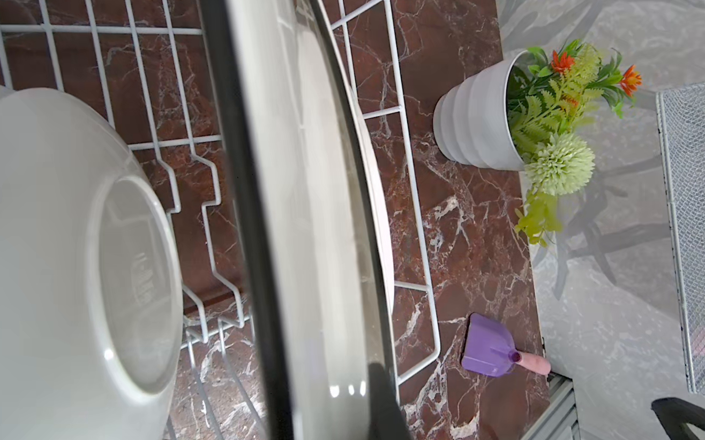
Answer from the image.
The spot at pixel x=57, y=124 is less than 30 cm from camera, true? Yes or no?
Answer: Yes.
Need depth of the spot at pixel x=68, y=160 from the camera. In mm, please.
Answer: The depth is 153 mm.
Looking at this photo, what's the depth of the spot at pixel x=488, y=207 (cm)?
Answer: Approximately 55.5 cm.
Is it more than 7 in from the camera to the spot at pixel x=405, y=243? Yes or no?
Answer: Yes.
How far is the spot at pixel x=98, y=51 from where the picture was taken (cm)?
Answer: About 25.5 cm from the camera.
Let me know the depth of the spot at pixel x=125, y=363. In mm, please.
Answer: 162 mm.
